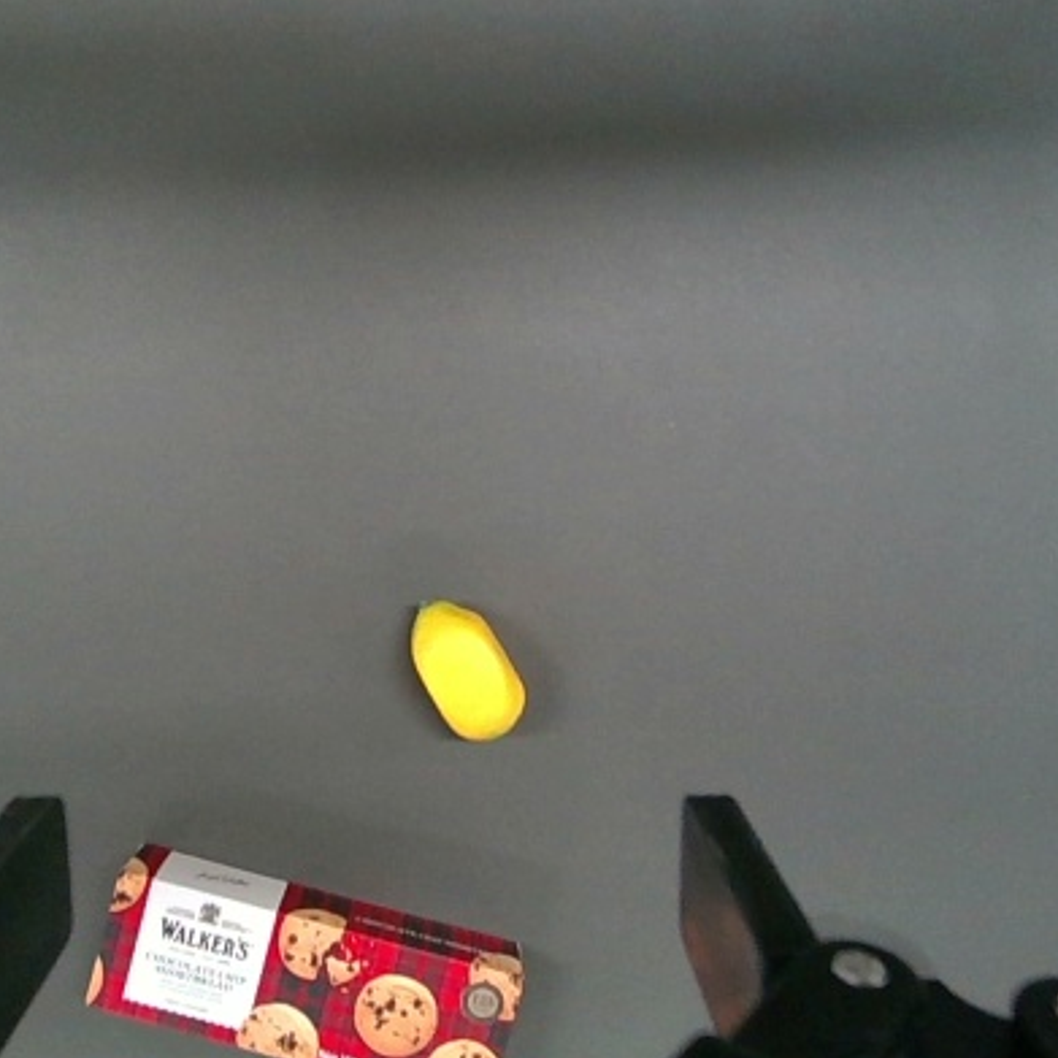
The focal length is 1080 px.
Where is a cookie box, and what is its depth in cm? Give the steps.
Location: (250, 961)
Edges: (110, 923), (510, 1030)
Apparent size = sqrt((510 - 110)**2 + (1030 - 923)**2) = 414 px
True size ~ 21.5 cm
Distance = focal length * true size / apparent size = 1080 * 21.5 / 414 = 56.1 cm
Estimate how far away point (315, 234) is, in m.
0.601
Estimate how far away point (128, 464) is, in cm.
61.2
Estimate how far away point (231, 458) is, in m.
0.609
